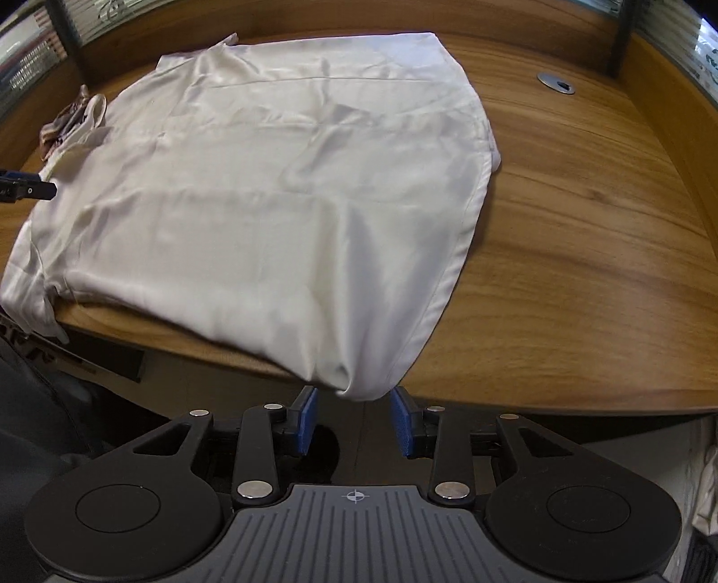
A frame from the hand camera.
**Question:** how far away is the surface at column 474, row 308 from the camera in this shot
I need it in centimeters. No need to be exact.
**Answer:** The depth of the surface at column 474, row 308 is 20 centimeters.

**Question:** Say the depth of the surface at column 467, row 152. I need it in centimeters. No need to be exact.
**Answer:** The surface at column 467, row 152 lies at roughly 26 centimeters from the camera.

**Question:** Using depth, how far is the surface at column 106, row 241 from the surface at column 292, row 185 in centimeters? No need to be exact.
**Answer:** Measured point to point, the surface at column 106, row 241 and the surface at column 292, row 185 are 19 centimeters apart.

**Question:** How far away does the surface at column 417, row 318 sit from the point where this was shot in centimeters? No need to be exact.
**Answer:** In camera coordinates, the surface at column 417, row 318 has a depth of 20 centimeters.

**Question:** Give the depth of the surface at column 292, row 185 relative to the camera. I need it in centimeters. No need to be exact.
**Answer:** The distance between the camera and the surface at column 292, row 185 comes out to 25 centimeters.

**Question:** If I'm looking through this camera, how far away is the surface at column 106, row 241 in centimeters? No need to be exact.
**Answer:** The estimated depth of the surface at column 106, row 241 from the camera is 25 centimeters.

